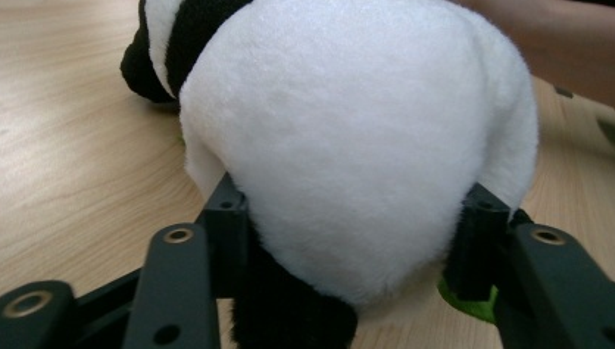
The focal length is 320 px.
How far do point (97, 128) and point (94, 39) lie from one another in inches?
5.02

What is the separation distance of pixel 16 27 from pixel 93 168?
18.6cm

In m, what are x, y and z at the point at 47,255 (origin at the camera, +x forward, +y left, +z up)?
(0.132, 0.108, -0.034)

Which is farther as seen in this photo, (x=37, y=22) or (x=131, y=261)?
(x=37, y=22)

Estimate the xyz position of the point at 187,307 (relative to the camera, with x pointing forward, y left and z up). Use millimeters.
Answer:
(51, 19, -21)

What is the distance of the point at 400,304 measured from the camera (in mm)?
87

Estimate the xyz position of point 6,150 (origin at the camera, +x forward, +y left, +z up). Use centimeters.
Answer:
(16.6, 15.7, 1.2)

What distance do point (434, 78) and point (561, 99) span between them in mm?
442

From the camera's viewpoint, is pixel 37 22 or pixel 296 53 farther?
pixel 37 22

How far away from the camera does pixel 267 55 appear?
7.7 cm

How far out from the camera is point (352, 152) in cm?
7.2

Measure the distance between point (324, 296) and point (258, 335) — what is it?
1.9 cm

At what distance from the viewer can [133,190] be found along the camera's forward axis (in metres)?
0.165

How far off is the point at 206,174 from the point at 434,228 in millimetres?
71

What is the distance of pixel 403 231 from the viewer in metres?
0.075

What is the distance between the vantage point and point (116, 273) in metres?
0.133

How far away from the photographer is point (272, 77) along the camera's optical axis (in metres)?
0.076

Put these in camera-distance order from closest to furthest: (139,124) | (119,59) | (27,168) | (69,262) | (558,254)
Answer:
(558,254) → (69,262) → (27,168) → (139,124) → (119,59)

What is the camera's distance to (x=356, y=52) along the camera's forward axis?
0.246 feet

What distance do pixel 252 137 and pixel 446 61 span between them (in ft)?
0.164

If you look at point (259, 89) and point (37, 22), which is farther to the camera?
point (37, 22)

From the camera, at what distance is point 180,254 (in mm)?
64

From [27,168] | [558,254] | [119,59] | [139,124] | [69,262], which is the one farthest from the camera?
[119,59]
